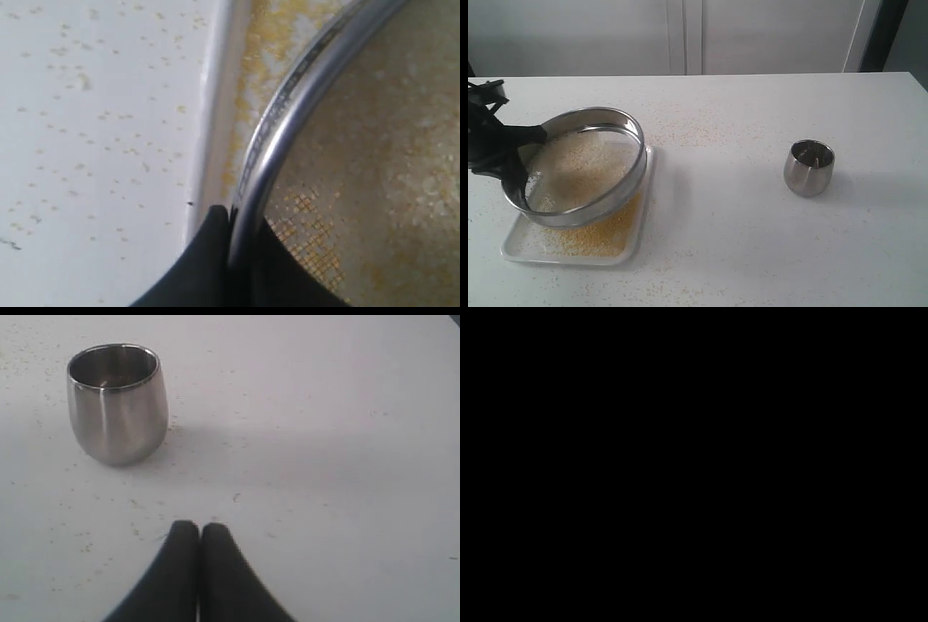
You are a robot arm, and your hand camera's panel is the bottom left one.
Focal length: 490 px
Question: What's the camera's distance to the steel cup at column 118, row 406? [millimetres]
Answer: 352 mm.

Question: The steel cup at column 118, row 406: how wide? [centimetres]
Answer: 7.4 cm or so.

